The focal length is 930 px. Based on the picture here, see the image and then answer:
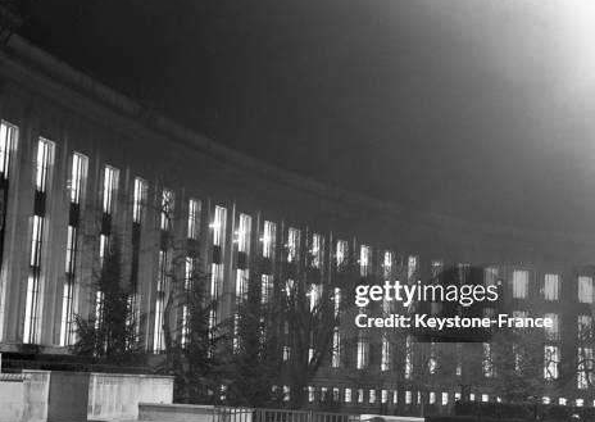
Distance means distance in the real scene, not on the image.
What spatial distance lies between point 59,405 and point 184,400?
19.3m

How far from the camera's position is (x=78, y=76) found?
169 ft

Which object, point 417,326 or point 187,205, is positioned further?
point 187,205

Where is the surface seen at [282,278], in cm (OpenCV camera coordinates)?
(-86, 397, 5447)

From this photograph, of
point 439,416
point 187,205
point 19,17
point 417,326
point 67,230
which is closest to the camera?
point 439,416

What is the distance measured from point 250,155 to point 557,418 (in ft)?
158

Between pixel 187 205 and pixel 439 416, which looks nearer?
pixel 439 416

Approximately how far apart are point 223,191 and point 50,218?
20000mm

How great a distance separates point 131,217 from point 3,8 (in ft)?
60.1

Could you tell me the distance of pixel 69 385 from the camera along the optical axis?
2487cm

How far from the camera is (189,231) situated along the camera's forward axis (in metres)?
63.7

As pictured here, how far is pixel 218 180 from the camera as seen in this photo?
217 feet

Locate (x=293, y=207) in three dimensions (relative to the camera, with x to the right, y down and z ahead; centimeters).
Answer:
(-36, -31, 7421)

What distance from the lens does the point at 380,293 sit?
46.4 meters

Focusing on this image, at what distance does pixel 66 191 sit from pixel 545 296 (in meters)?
40.6

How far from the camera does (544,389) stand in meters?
55.7

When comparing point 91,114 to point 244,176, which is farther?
point 244,176

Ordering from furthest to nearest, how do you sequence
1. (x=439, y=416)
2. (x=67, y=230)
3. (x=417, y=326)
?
(x=67, y=230), (x=417, y=326), (x=439, y=416)

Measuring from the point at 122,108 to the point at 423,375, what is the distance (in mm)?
24234

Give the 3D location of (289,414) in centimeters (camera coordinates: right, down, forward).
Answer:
(-28, 678, 3104)

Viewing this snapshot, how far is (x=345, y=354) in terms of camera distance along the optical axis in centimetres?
5737

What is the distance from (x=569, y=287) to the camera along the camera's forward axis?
73174mm

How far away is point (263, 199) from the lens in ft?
234
